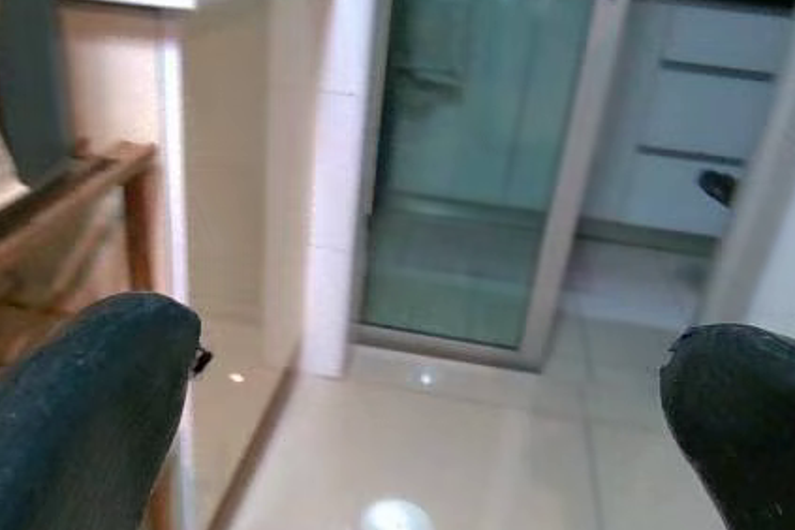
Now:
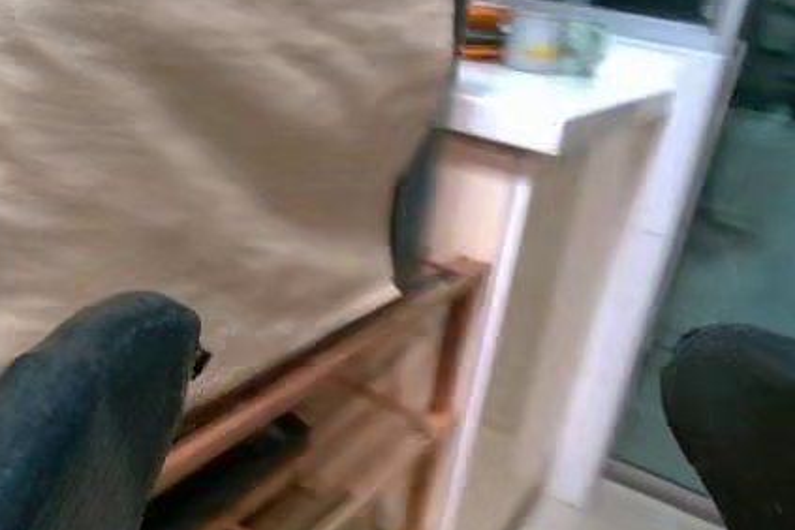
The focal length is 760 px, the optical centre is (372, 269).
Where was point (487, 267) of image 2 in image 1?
[151, 149]
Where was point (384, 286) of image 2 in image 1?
[6, 185]
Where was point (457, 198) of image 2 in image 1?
[110, 77]
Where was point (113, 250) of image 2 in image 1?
out of view
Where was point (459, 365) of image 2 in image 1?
[155, 262]
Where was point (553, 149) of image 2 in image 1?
[189, 2]
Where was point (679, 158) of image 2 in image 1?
[359, 12]
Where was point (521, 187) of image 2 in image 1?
[169, 52]
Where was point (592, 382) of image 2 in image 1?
[324, 255]
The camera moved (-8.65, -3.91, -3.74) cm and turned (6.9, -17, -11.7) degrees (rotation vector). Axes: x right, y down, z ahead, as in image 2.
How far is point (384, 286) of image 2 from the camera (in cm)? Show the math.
In image 1: (6, 185)
Lens distortion: small
Without the rotation = (6, 185) rotated by (-6.9, 17, 11.7) degrees = (269, 236)
Disparity in x = 269 - 384 = -115 px
Pixels from centre = 269 - 372 = -103 px
Depth = (focal length · move right - pixels from centre · move ahead) / disparity = (760 · (-8.65) - (-103) · (-3.74)) / (-115) = (-6574 - 385.22) / (-115) = -6959.22 / (-115) = 60.5 cm
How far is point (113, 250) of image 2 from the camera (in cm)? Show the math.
In image 1: out of view, so can't triangulate
Estimated depth ≈ 35.6 cm
